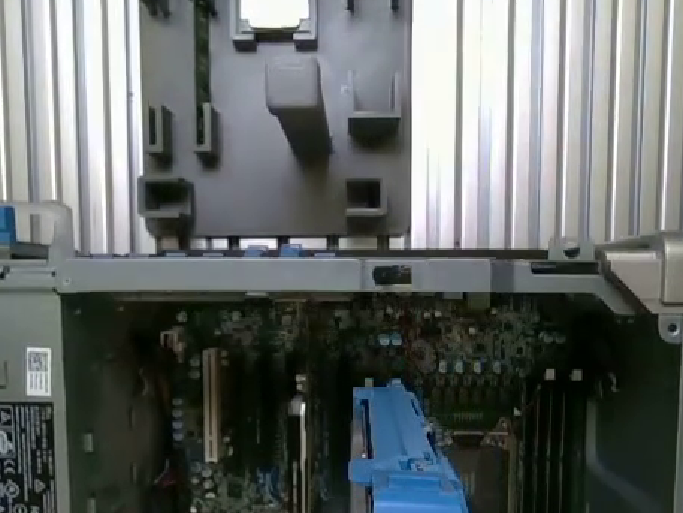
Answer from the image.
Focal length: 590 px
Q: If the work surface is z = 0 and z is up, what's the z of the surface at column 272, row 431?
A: Around 0.9 in
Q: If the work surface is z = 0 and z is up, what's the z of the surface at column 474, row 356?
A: Around 1.0 in
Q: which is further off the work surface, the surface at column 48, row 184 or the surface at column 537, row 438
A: The surface at column 537, row 438
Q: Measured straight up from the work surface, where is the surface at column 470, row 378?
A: Around 1.0 in
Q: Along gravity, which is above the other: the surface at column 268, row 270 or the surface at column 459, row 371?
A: The surface at column 268, row 270
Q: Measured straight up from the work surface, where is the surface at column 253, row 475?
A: Around 0.9 in
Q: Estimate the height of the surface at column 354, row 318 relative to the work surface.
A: Around 0.9 in
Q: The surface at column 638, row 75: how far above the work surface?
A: Around 0.0 in
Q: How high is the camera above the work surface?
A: Around 18.6 in
